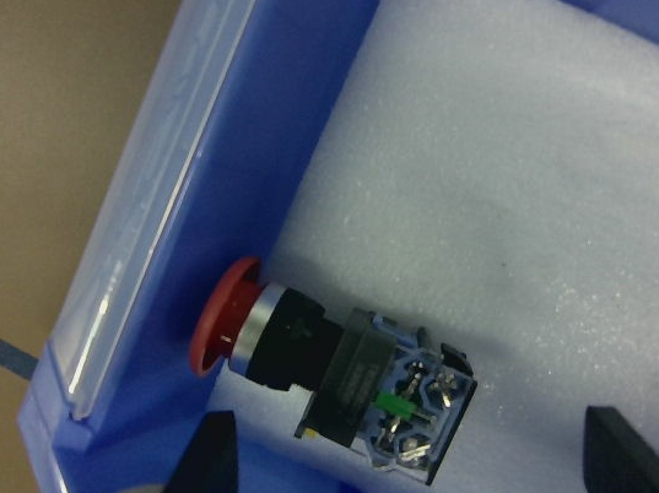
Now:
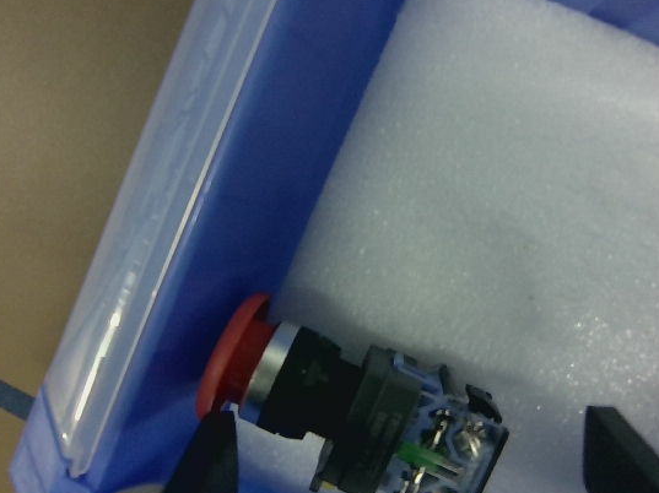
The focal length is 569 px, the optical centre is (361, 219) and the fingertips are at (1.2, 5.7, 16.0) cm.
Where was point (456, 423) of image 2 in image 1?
[429, 374]
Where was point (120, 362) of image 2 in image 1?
[119, 317]
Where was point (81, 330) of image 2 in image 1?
[82, 295]
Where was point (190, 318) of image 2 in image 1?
[183, 277]
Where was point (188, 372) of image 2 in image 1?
[181, 328]
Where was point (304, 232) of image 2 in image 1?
[293, 201]
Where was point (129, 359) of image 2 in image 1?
[127, 314]
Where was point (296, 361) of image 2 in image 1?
[281, 317]
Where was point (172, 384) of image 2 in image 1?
[167, 339]
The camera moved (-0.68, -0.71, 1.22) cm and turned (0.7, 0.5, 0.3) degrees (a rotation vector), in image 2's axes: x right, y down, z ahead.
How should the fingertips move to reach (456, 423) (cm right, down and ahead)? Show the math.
In image 1: (429, 374)
Lens distortion: small
Without the rotation = (429, 374) rotated by (-0.7, -0.5, -0.3) degrees = (425, 381)
Disparity in y = 381 - 423 = -42 px
Pixels from centre = 381 - 219 = 162 px
Depth = (focal length · move down - pixels from centre · move ahead) / disparity = (569 · (-0.71) - 162 · 1.22) / (-42) = (-403.99 - 197.64) / (-42) = -601.63 / (-42) = 14.3 cm
Right of the camera = (x - centre x) · depth / focal length = (456 - 361) · 14.3 / 569 = 2.4 cm
Down from the camera = (y - centre y) · depth / focal length = (423 - 219) · 14.3 / 569 = 5.1 cm
Offset = (right, down, depth) - fingertips = (2.4, 5.1, 14.3) - (1.2, 5.7, 16.0) = (1.2, -0.6, -1.7) cm
If I closed now, would that point be between the fingertips? yes
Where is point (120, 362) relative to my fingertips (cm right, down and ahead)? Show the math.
In image 1: (119, 317)
Lens distortion: small
Without the rotation = (119, 317) rotated by (-0.7, -0.5, -0.3) degrees = (113, 326)
Disparity in y = 326 - 362 = -36 px
Pixels from centre = 326 - 219 = 107 px
Depth = (focal length · move down - pixels from centre · move ahead) / disparity = (569 · (-0.71) - 107 · 1.22) / (-36) = (-403.99 - 130.54) / (-36) = -534.53 / (-36) = 14.8 cm
Right of the camera = (x - centre x) · depth / focal length = (120 - 361) · 14.8 / 569 = -6.3 cm
Down from the camera = (y - centre y) · depth / focal length = (362 - 219) · 14.8 / 569 = 3.7 cm
Offset = (right, down, depth) - fingertips = (-6.3, 3.7, 14.8) - (1.2, 5.7, 16.0) = (-7.5, -2.0, -1.2) cm
If I closed now, would that point be between the fingertips? no
